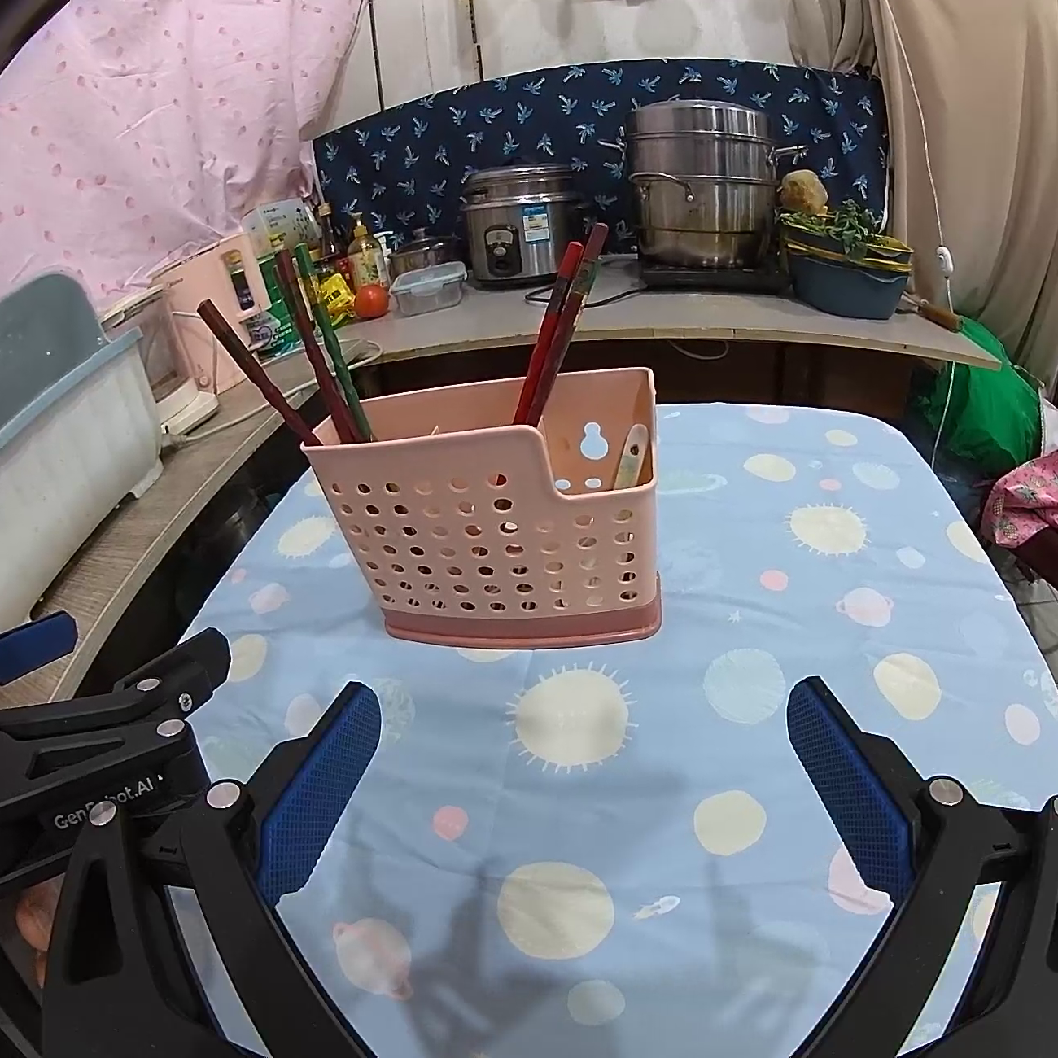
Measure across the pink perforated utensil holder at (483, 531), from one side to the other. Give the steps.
True size ≈ 15.9 cm
Opposite edges: (475, 383), (498, 648)
Size in pixels = √((498 − 475)² + (648 − 383)²) = 266 px
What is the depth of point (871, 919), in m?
0.156
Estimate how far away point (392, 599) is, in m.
0.306
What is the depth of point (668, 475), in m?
0.428
